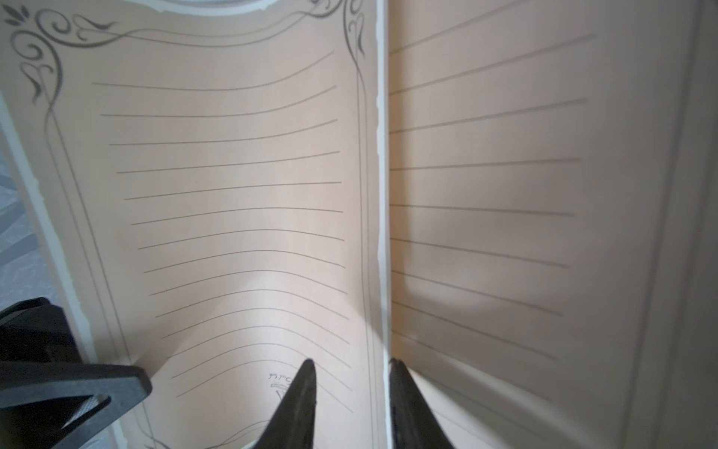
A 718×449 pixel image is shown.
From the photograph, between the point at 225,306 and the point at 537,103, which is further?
the point at 225,306

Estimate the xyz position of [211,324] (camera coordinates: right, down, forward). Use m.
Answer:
(-0.084, 0.055, 0.151)

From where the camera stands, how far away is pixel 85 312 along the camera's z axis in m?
0.12

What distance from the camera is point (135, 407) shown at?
0.14 metres

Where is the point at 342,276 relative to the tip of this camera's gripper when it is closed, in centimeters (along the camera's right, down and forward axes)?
(-0.5, -2.8, 2.5)

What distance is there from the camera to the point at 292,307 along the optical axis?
0.486 feet

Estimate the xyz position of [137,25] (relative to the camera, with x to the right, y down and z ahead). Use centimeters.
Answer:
(-9.5, -8.3, 11.2)

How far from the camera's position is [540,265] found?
0.07 metres

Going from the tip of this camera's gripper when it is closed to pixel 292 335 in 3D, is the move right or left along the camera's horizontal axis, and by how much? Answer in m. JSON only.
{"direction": "left", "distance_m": 0.036}

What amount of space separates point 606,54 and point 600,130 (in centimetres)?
1.4

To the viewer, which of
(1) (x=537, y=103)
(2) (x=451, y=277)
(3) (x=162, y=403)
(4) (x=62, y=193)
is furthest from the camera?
(3) (x=162, y=403)

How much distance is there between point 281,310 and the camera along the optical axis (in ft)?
0.51

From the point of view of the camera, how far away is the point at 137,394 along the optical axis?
12.7 cm

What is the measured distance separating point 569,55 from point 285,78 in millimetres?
100

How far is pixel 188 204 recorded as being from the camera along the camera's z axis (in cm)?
13.0

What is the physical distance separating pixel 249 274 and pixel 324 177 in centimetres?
7.7

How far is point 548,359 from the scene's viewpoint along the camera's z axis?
69 mm

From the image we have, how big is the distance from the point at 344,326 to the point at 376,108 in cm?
9.3

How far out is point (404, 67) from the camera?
0.08 m

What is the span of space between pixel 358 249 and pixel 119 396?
0.14 meters

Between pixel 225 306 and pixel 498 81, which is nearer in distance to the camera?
pixel 498 81

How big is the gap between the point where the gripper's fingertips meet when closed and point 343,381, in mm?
41

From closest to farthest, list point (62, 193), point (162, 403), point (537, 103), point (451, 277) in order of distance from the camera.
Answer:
point (537, 103), point (451, 277), point (62, 193), point (162, 403)

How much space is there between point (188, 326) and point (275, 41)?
147mm

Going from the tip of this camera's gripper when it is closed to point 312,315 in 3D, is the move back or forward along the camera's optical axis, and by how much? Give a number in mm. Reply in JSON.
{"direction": "forward", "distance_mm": 44}

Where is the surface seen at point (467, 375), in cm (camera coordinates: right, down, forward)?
(4.0, 4.8, 8.7)

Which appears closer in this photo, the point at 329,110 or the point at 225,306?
the point at 329,110
